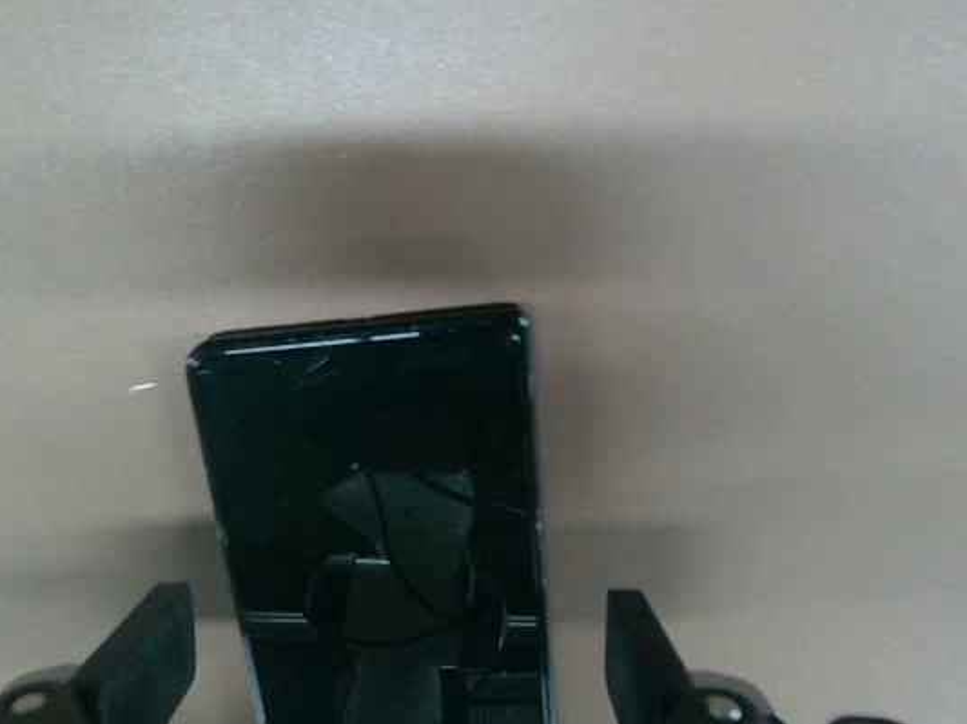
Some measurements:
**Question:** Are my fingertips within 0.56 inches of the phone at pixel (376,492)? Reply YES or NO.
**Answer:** NO

